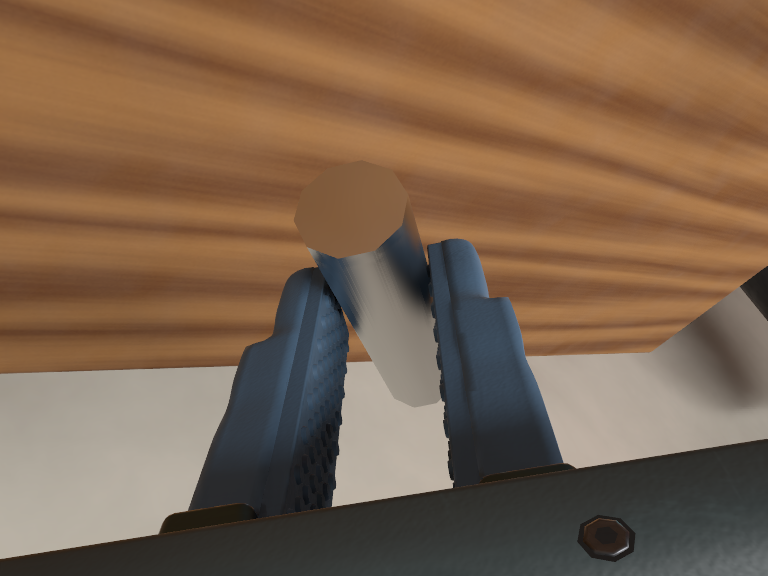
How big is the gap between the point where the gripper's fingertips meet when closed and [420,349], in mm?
17

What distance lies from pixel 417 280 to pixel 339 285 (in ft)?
0.055

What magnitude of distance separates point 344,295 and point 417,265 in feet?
0.053

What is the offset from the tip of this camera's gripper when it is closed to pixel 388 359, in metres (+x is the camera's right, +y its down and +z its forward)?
(0.001, 0.017, 0.006)

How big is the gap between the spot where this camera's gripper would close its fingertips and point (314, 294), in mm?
22

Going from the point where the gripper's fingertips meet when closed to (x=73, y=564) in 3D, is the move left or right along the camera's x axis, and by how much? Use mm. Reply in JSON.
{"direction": "left", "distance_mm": 33}

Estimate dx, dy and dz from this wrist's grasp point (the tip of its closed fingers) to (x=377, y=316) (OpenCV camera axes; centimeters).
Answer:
(-0.2, 0.5, -1.5)

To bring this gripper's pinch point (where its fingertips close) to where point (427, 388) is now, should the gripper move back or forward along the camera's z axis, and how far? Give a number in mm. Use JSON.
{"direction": "forward", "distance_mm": 27}

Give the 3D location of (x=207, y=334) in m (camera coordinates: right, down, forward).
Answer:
(-0.121, 0.032, 0.444)

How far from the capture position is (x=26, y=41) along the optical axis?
243 millimetres

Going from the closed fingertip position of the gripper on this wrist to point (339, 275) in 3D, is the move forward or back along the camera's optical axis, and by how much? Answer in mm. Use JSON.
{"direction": "back", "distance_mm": 30}

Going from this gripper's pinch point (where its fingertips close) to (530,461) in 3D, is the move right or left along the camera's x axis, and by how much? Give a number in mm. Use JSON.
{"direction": "right", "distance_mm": 18}

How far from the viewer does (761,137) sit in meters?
0.505

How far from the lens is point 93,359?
0.420m

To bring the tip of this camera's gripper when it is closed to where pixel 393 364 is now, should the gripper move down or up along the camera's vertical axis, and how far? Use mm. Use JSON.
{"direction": "down", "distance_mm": 18}

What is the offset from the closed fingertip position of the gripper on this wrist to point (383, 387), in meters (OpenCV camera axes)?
(-0.002, 0.195, 1.120)

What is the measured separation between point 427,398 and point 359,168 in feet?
0.278

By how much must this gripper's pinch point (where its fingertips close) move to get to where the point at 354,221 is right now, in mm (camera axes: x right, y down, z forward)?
(-6, -13, -34)

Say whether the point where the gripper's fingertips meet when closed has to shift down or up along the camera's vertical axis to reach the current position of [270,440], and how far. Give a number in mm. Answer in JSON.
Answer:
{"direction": "down", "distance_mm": 22}

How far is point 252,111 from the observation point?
0.307m
